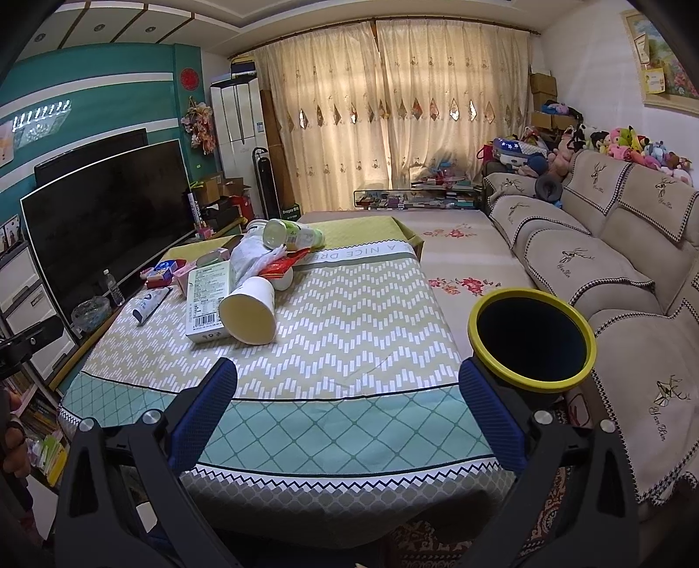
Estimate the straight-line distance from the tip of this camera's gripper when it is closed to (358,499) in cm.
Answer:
13.7

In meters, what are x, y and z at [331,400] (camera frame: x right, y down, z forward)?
(-0.016, 0.114, 0.253)

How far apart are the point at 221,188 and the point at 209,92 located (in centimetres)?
118.5

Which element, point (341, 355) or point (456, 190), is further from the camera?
point (456, 190)

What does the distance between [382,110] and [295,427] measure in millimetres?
2994

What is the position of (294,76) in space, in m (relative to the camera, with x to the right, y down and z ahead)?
(-0.579, -2.316, 2.274)

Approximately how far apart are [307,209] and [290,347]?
9.778 ft

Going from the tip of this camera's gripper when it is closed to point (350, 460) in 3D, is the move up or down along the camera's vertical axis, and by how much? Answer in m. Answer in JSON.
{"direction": "down", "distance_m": 0.112}

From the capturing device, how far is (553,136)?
5.225 ft

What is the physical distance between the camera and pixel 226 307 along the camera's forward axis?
1.008 ft

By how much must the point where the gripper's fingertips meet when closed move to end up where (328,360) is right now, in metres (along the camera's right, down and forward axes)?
(-0.023, 0.049, 0.171)

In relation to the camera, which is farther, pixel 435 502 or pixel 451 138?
pixel 451 138

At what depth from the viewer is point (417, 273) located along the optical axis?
438 millimetres

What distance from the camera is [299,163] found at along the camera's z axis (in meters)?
2.831

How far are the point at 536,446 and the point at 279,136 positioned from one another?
3270mm

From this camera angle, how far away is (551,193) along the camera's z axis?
156.4 cm

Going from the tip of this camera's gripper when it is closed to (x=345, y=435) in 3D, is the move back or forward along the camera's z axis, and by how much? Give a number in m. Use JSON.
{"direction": "forward", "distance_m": 0.088}

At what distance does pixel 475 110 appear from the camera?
2121mm

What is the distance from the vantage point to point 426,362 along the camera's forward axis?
279mm

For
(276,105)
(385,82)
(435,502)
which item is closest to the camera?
(435,502)

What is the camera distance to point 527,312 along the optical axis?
432mm

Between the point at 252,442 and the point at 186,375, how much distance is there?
5.71 inches

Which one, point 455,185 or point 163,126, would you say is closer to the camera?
point 163,126

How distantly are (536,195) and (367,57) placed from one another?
2157 millimetres

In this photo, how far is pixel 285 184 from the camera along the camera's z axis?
112.50 inches

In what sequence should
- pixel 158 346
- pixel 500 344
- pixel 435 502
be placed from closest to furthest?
1. pixel 435 502
2. pixel 158 346
3. pixel 500 344

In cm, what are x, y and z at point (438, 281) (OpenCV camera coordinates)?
(48.2, -2.5, 136.5)
